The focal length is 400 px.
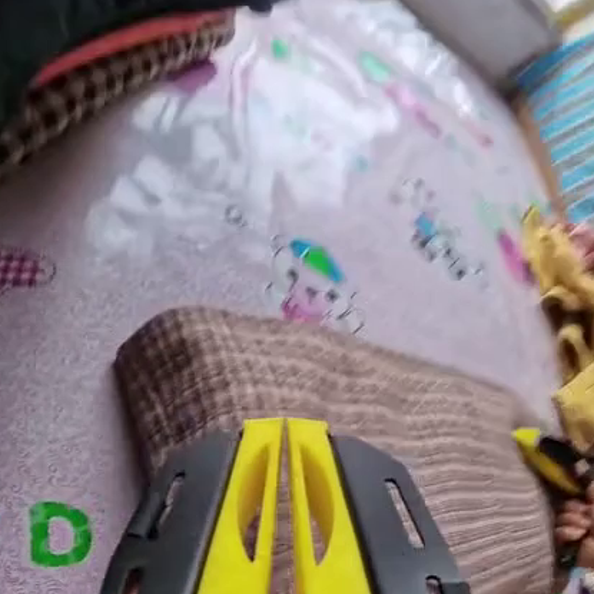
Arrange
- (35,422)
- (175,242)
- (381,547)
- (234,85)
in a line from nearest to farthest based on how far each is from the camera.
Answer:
1. (381,547)
2. (35,422)
3. (175,242)
4. (234,85)

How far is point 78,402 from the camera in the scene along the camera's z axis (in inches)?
8.85

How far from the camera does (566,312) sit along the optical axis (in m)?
0.778

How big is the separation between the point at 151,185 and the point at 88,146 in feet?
0.221

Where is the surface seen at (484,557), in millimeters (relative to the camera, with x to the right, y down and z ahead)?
(162, 201, 262)

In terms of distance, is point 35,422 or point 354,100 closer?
point 35,422

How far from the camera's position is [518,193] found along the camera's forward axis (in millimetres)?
1014

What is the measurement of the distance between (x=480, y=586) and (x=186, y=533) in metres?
0.304

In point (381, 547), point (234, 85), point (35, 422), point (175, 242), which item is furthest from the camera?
point (234, 85)

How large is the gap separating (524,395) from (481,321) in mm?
146

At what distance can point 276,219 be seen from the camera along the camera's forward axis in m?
0.409

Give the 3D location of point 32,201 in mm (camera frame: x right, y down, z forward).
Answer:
(-196, -87, 272)

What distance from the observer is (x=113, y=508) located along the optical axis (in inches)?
8.04

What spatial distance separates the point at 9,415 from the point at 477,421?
39.3 cm

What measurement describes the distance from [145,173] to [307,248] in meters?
0.169

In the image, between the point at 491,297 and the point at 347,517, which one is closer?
the point at 347,517

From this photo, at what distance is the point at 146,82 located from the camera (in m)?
0.402

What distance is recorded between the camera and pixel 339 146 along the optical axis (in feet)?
1.806

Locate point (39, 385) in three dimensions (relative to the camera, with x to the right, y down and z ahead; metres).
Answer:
(-0.161, 0.045, 0.216)

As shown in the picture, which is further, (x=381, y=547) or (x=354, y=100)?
(x=354, y=100)

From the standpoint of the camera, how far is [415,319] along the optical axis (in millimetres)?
471

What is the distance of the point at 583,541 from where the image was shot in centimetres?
32.8

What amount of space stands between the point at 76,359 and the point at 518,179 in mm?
1217
